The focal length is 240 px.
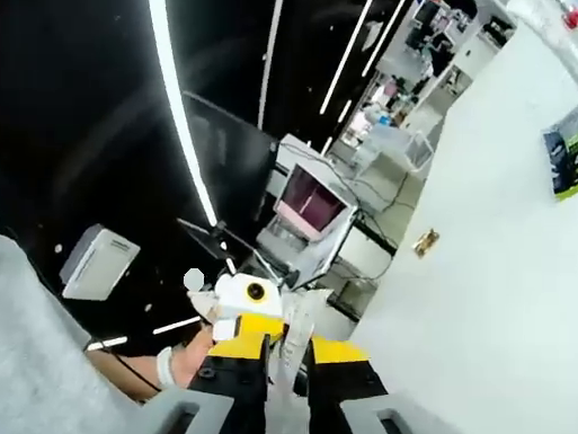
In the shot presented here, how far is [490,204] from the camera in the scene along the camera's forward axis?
0.28 meters

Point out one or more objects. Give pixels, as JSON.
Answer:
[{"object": "green bag", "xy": [575, 156]}]

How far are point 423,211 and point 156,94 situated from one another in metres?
2.33

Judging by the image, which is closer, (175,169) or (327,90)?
(175,169)

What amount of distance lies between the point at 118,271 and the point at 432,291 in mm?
3238

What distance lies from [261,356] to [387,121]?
2.96m

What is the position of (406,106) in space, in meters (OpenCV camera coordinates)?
(1.333, -1.272, 2.279)

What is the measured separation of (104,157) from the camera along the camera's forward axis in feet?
5.57

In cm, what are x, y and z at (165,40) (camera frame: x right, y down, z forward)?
(-83.3, -121.8, 112.2)

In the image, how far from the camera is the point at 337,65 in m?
4.35

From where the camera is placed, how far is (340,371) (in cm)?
7.1

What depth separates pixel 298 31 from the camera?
8.800ft

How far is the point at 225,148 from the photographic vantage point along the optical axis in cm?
76.0

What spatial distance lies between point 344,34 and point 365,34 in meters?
1.19

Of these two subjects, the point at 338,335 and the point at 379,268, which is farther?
the point at 379,268

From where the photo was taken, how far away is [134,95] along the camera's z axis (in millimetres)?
1583

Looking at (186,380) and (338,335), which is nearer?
(186,380)

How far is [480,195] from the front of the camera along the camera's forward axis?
12.85 inches
